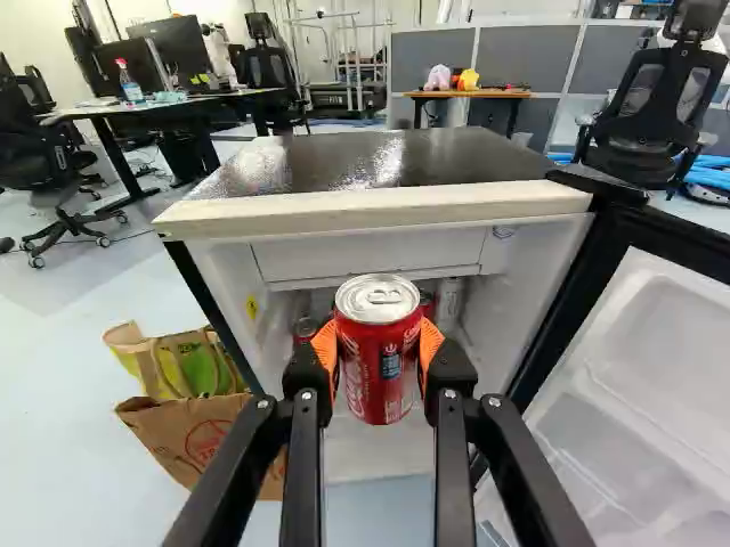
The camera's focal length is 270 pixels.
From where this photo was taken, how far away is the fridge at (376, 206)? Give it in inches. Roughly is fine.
About 10in
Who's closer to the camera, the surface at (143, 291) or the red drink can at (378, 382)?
The red drink can at (378, 382)
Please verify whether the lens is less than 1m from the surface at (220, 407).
Yes
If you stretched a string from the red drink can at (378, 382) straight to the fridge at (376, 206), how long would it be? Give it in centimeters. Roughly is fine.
About 16cm
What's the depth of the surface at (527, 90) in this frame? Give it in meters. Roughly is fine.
About 2.39m
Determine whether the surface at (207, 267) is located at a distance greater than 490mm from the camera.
No
